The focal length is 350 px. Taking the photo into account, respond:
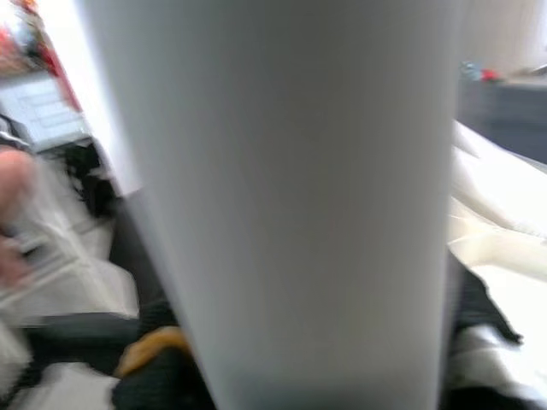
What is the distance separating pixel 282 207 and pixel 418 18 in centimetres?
2.7

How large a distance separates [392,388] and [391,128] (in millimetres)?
47

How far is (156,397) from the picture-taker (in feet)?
0.200

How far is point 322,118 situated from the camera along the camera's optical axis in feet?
0.131

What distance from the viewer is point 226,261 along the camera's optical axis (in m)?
0.051

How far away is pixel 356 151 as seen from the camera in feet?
0.138

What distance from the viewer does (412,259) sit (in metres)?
0.050

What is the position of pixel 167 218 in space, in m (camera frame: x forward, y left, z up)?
(0.053, 0.017, -0.003)

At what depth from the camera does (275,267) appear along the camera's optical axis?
49mm

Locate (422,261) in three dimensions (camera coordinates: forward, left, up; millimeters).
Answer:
(52, -22, -9)

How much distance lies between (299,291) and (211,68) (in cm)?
3.2

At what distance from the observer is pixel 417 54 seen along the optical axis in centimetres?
4.0

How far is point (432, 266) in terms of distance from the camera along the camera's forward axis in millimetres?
53

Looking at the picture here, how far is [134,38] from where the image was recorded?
0.040m

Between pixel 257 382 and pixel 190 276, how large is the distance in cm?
2.4

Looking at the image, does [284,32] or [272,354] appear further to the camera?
[272,354]

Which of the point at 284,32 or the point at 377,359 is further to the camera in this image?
the point at 377,359

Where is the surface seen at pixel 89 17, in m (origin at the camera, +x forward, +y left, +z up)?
(0.043, 0.023, 0.023)
